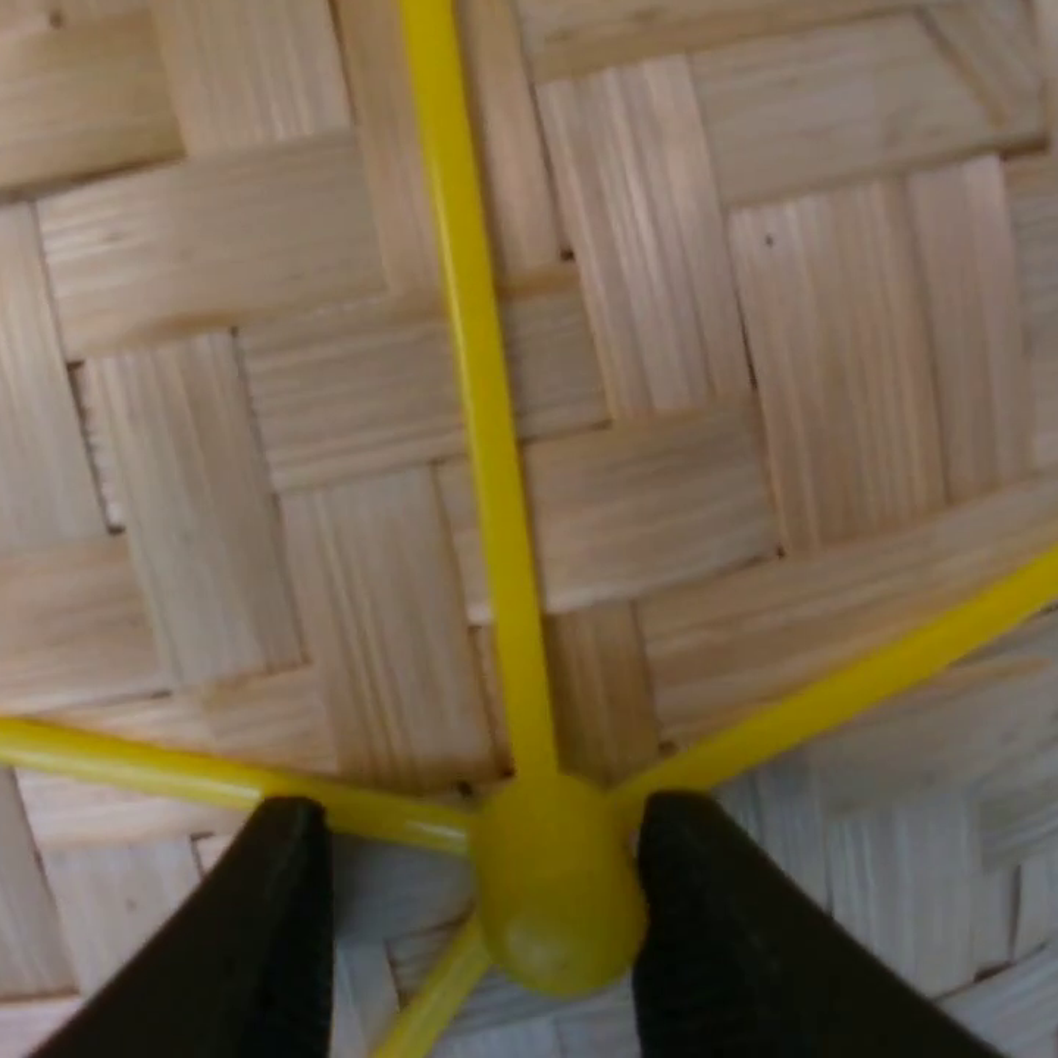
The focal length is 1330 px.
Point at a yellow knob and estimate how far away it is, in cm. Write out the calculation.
Pixel: (559, 883)
Endpoints: (529, 778), (583, 993)
Size in the image = sqrt((583 - 529)**2 + (993 - 778)**2) = 222 px
Real size ~ 1.9 cm
Depth = focal length * real size / size in the image = 1330 * 1.9 / 222 = 11.4 cm
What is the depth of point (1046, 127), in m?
0.115
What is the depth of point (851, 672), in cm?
12.6
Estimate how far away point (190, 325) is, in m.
0.110
